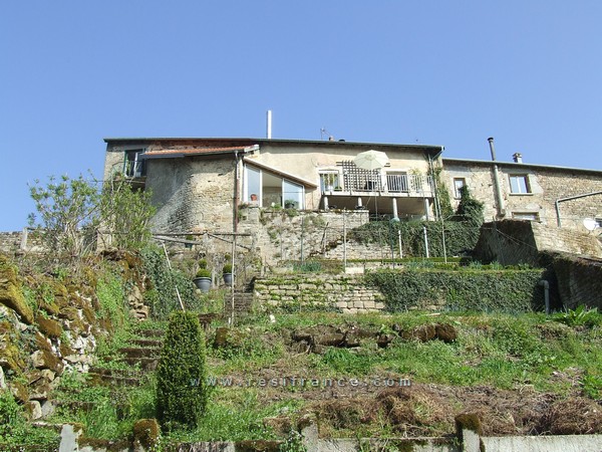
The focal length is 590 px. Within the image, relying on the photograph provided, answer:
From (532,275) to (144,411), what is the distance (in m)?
12.6

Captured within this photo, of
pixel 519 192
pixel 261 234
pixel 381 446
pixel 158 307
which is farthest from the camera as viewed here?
pixel 519 192

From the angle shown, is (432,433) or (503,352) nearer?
(432,433)

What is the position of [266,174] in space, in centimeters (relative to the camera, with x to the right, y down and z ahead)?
(-155, -231, 2642)

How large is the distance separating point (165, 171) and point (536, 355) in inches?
785

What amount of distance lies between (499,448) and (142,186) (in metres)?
23.8

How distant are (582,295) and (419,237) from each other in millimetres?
9317

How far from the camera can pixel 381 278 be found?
16.1 m

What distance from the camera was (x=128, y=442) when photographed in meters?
6.62

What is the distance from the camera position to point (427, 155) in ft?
98.2

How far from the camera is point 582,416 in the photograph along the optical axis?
722 cm

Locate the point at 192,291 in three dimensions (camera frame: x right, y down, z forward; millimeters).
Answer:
(-2681, 1618, 14570)

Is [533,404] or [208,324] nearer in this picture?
[533,404]

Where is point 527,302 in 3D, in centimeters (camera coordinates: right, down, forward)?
(624, 212, 1631)

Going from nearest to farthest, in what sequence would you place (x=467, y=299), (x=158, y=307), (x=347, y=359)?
(x=347, y=359), (x=158, y=307), (x=467, y=299)

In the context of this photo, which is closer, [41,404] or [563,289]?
[41,404]

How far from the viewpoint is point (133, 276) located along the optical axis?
497 inches

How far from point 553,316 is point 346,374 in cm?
632

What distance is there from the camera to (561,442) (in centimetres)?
690

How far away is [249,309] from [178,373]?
6.78 metres

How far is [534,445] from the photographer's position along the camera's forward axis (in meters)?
6.85

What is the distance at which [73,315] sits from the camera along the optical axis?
30.1 feet

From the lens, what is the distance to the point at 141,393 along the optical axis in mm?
8219
